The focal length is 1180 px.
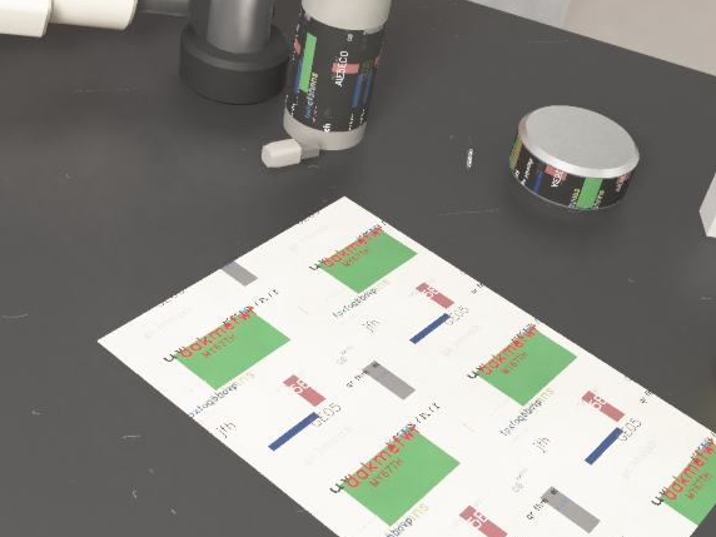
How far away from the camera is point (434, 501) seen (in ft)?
1.945

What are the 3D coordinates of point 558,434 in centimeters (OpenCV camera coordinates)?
(10.9, 9.0, 64.3)

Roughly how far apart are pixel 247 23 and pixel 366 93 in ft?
0.318

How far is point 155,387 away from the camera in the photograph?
0.619m

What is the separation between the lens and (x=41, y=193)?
726mm

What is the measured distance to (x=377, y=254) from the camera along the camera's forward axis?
2.411 ft

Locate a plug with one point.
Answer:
(288, 152)

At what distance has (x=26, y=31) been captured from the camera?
2.556 ft

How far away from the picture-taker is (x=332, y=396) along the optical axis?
25.04 inches

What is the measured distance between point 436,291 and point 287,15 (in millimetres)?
335

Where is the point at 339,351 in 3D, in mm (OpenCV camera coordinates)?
(-10, 46, 664)

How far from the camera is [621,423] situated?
658 millimetres

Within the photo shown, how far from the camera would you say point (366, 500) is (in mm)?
586

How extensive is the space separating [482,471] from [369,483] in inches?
2.42

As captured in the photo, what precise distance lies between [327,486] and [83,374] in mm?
142
